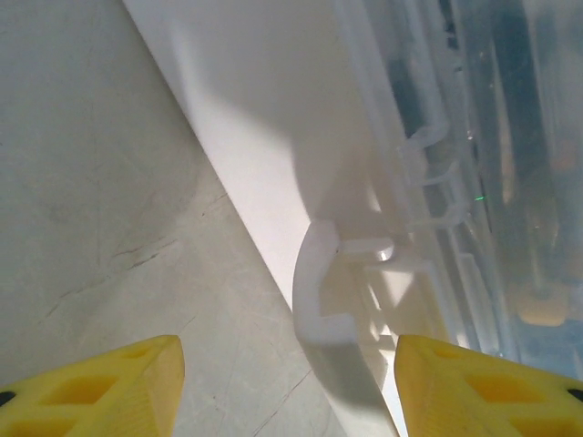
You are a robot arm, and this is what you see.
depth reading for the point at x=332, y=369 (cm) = 8.9
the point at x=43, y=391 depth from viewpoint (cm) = 6.3
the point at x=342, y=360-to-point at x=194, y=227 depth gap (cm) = 3.3
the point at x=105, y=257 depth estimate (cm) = 9.9
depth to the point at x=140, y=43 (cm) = 10.9
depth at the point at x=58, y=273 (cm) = 9.0
